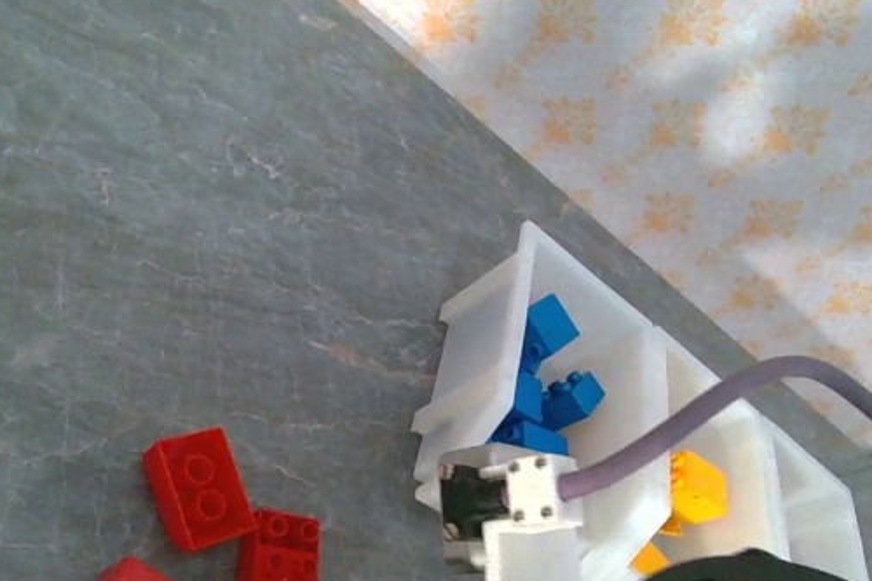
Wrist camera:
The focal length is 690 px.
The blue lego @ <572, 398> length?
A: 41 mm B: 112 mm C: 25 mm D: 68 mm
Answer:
A: 41 mm
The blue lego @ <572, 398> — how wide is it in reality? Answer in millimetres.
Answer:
26 mm
